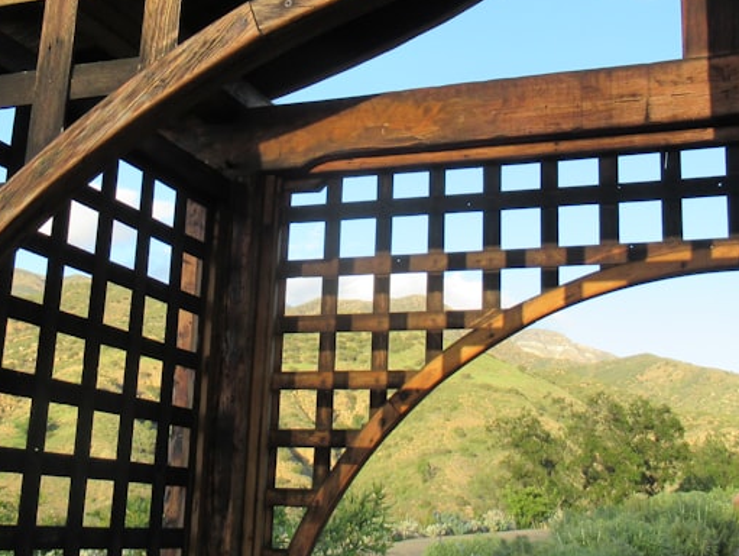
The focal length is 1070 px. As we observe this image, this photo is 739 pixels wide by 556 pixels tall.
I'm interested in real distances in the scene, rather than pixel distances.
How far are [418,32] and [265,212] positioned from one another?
2.78 feet

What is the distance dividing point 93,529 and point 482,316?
4.43ft

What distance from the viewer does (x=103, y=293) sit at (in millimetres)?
3185

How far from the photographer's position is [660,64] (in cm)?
306

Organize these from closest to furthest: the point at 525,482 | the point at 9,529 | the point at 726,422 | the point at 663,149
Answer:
the point at 9,529, the point at 663,149, the point at 525,482, the point at 726,422

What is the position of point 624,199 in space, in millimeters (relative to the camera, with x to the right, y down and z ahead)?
(812, -253, 3410)

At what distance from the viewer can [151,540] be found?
337cm

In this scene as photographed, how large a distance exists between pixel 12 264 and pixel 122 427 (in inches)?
30.4

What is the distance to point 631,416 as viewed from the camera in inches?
795

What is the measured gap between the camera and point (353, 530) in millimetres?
4973

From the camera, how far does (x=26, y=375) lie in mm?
2812

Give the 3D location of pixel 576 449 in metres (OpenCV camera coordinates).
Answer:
(4.11, 3.39, 21.45)

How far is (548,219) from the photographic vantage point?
3.47m

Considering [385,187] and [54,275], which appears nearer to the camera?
[54,275]

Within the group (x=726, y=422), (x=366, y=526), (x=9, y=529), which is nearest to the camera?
(x=9, y=529)

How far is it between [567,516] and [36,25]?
443 inches

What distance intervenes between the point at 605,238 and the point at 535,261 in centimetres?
23

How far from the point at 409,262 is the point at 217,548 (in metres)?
1.14

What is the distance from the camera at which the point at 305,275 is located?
149 inches

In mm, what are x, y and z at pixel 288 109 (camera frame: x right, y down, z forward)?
(-266, -553, 3480)

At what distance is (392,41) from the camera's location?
3804 mm
